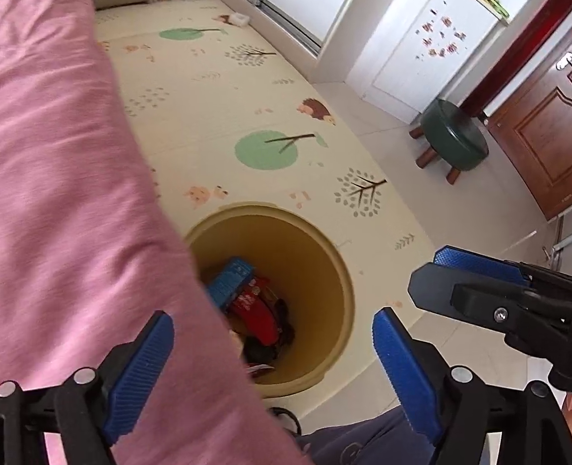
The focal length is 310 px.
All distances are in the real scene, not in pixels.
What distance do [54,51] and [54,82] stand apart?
58 millimetres

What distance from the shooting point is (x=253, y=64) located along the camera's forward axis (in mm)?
1121

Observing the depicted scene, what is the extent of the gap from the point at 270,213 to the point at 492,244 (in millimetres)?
1240

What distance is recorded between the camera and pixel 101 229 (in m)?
0.142

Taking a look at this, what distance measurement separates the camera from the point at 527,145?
1.670 metres

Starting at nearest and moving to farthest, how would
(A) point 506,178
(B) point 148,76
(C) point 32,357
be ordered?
1. (C) point 32,357
2. (B) point 148,76
3. (A) point 506,178

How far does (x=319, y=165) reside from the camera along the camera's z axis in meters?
0.964

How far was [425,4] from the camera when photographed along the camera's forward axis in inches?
32.89

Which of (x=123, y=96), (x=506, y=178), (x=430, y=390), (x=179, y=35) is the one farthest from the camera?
(x=506, y=178)

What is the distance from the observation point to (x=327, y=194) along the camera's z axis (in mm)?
917

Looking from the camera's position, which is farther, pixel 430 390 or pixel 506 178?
pixel 506 178

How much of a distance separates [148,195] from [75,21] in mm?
276

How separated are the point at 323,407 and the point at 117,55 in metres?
1.338

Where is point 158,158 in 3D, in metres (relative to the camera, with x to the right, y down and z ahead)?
(-0.347, -0.205, 0.767)

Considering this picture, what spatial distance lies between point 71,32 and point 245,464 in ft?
1.291

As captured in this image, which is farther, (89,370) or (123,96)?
(123,96)

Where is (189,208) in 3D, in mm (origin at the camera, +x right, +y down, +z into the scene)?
(-241, -60, 734)

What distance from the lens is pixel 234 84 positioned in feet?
3.335

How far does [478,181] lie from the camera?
1.418m

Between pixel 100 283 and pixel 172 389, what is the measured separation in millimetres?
61

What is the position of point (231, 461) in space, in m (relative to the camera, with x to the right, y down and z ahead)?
(-0.023, 0.101, 0.105)

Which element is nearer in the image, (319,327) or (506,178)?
(319,327)

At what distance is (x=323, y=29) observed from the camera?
3.480 feet
